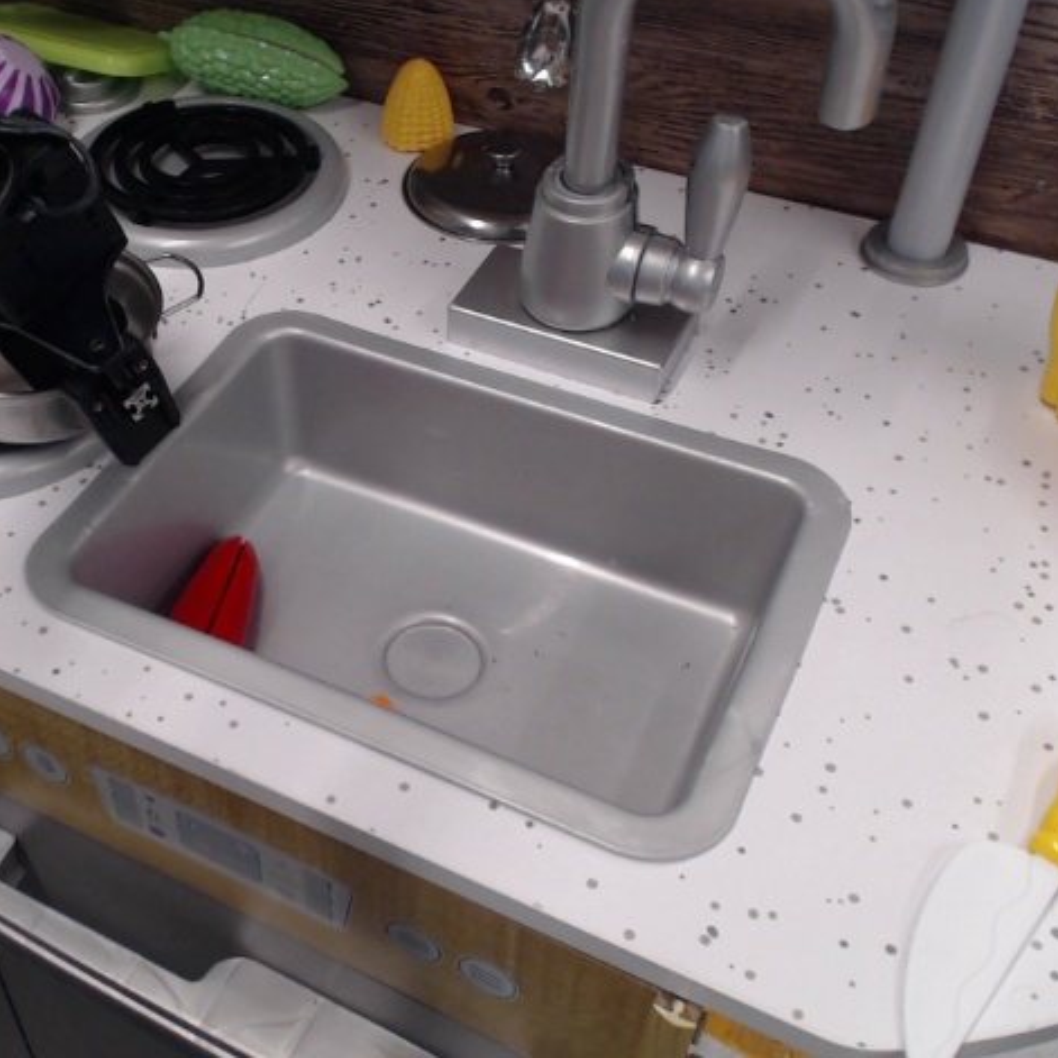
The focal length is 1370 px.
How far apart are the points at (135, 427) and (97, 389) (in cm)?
3.5
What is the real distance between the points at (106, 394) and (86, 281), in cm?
3.6
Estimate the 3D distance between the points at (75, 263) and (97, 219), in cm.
1.6
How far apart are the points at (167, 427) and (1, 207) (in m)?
0.103
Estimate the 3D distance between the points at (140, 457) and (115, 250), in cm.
7.2
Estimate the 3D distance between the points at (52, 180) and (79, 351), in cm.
5.1
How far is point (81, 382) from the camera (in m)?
0.430
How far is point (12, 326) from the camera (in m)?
0.435
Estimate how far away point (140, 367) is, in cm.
43.6
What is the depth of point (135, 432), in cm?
46.3
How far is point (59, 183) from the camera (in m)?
0.412
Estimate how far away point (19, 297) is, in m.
0.423
